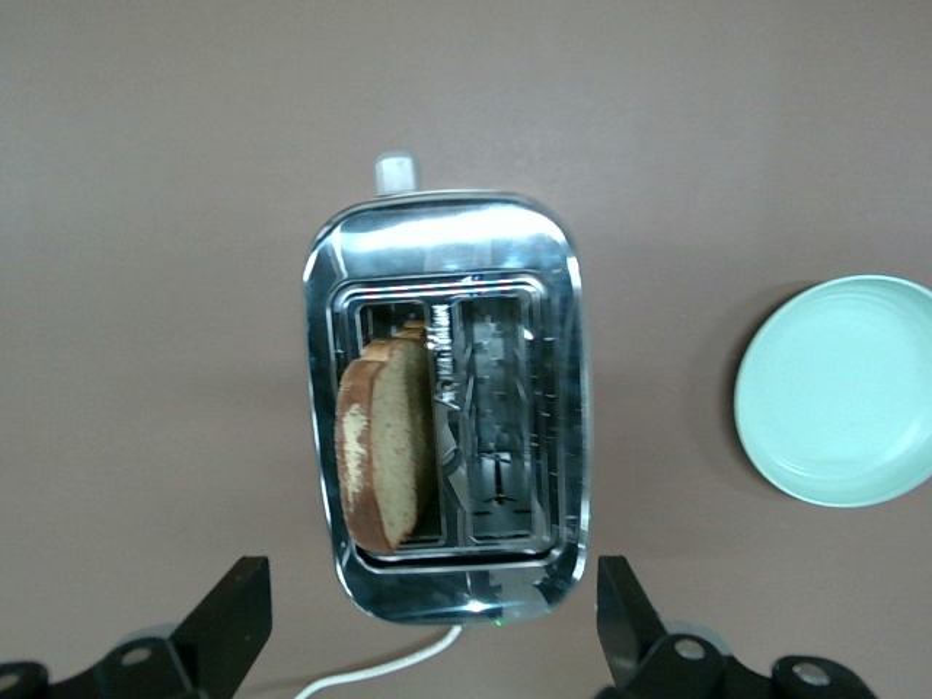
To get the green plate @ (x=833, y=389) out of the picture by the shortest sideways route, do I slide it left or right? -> Right
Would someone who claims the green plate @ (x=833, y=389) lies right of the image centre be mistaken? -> No
